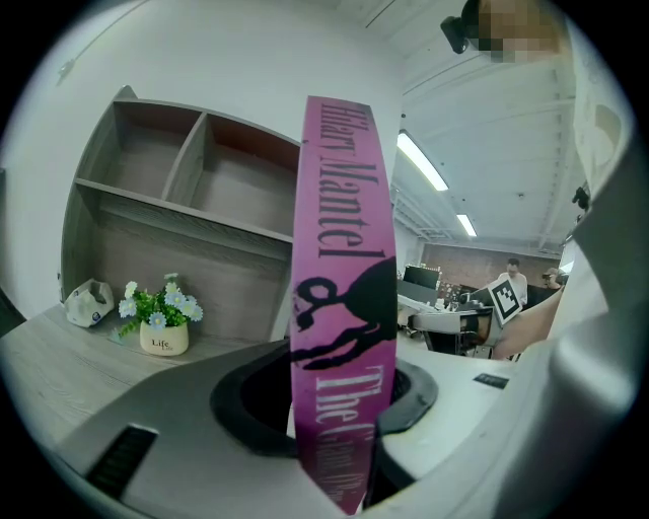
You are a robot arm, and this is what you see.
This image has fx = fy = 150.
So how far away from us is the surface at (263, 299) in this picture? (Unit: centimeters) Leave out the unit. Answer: 44
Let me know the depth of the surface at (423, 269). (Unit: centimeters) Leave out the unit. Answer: 231
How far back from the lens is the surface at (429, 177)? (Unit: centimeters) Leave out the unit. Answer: 174
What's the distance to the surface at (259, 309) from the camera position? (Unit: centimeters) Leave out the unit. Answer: 44
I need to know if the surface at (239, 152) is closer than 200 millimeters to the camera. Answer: No.
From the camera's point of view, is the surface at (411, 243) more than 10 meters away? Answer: No.
